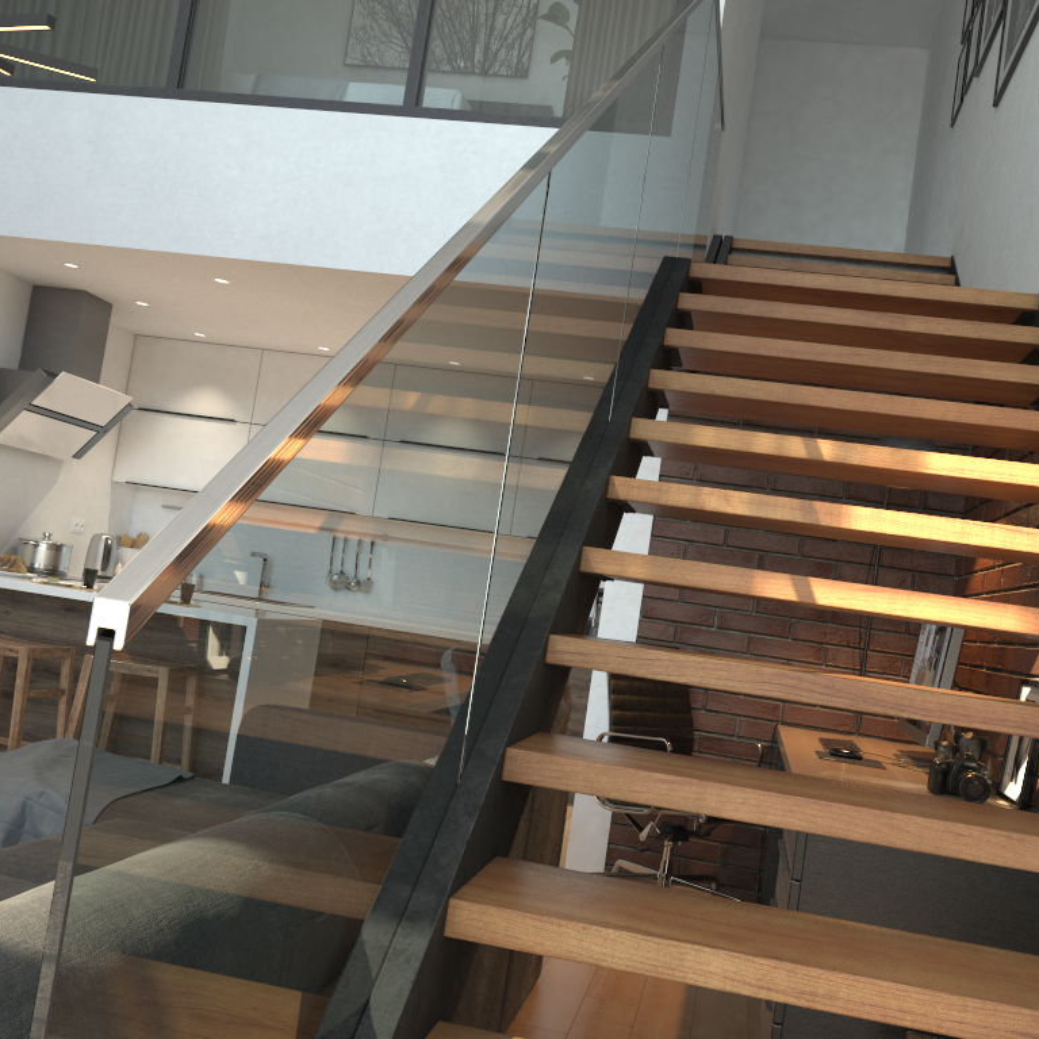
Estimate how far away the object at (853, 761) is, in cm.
370.4
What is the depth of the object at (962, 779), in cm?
309.0
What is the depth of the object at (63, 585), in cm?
551.8
